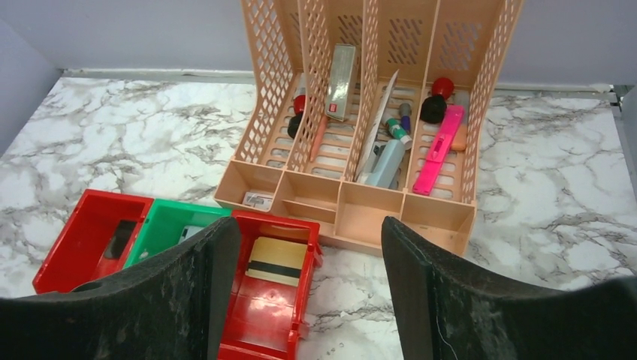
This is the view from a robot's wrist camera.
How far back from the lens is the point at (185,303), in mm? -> 91 mm
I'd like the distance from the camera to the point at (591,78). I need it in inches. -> 20.7 in
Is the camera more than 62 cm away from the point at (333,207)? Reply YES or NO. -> NO
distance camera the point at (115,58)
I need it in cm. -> 71.2 cm
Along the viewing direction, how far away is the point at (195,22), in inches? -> 23.2 in
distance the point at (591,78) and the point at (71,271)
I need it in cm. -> 85.9 cm
